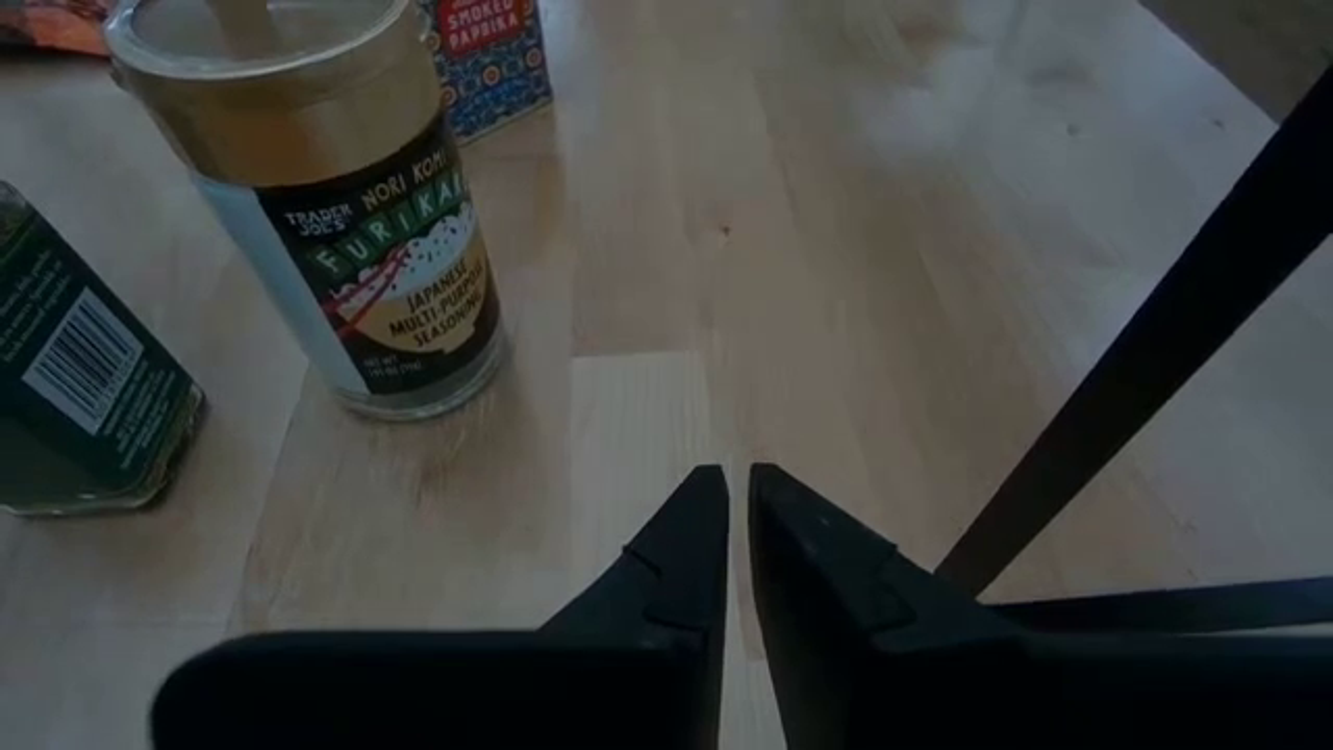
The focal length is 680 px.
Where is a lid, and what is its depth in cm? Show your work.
Location: (205, 40)
Edges: (107, 40), (365, 40)
Size in pixels = 365 - 107 = 258 px
True size ~ 4.9 cm
Distance from the camera = focal length * true size / size in pixels = 680 * 4.9 / 258 = 12.9 cm
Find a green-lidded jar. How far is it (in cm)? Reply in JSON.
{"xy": [98, 394], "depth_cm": 17.1}
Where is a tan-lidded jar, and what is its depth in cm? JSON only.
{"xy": [284, 86], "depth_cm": 13.0}
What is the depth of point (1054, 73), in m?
0.349
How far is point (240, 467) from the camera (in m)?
0.201
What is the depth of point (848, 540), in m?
0.077
